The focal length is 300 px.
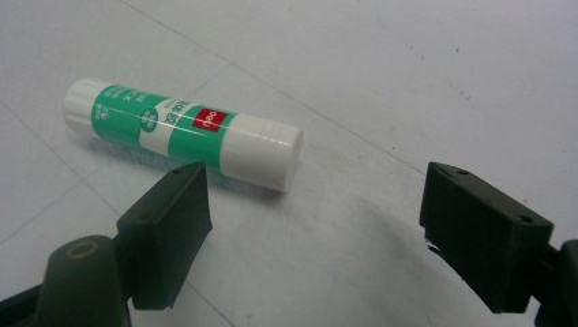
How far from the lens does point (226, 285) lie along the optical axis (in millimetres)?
106

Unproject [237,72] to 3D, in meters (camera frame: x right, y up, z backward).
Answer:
(-0.027, 0.049, -0.160)

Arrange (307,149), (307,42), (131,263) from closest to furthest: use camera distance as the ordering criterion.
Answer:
(131,263) → (307,149) → (307,42)

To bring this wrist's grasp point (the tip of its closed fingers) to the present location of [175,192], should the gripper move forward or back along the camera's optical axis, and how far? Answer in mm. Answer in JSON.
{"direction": "back", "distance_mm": 39}

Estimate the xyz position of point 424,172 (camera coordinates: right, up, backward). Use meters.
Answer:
(0.061, -0.004, -0.132)

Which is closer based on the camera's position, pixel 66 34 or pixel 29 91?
pixel 29 91

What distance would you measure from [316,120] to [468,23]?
0.13 m

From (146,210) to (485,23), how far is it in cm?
22.3

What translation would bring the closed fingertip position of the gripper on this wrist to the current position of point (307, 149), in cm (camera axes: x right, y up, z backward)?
(0.0, 1.3, -2.4)

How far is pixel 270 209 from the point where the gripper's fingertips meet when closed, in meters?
0.02

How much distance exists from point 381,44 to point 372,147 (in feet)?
0.25

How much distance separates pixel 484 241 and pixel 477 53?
14.7 cm

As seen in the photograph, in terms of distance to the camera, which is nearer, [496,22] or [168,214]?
[168,214]

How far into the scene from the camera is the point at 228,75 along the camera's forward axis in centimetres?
15.9

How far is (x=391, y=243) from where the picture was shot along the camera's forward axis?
0.12m

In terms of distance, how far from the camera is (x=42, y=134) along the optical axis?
13.7cm

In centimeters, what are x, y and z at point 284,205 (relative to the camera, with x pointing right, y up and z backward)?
(-0.2, -1.7, -12.2)

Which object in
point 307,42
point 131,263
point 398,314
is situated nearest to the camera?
point 131,263

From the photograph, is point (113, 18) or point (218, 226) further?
point (113, 18)

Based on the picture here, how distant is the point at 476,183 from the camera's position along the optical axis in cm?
7.8

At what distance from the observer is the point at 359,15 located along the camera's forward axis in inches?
7.41

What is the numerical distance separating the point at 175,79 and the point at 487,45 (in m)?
0.18

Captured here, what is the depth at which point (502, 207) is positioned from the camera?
67 millimetres

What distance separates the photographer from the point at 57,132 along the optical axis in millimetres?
137

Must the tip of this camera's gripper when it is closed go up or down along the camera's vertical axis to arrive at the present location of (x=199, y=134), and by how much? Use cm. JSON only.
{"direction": "up", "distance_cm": 1.7}

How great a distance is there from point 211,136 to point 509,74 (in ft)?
0.55

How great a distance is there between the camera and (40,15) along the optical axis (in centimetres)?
18.4
